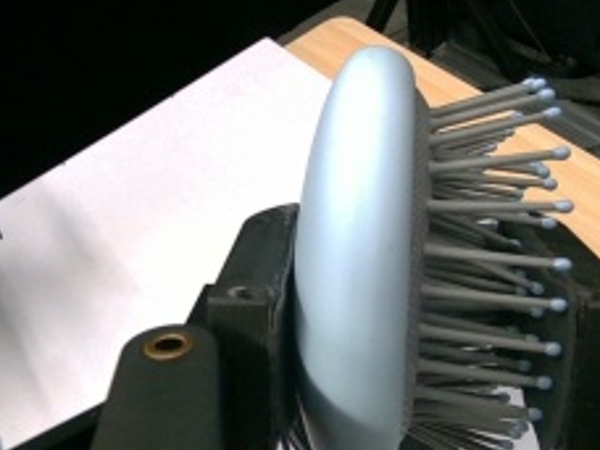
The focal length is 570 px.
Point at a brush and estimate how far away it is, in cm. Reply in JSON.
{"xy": [390, 348], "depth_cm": 7.5}
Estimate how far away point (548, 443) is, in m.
0.081
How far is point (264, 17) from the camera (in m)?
1.241
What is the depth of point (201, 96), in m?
0.575
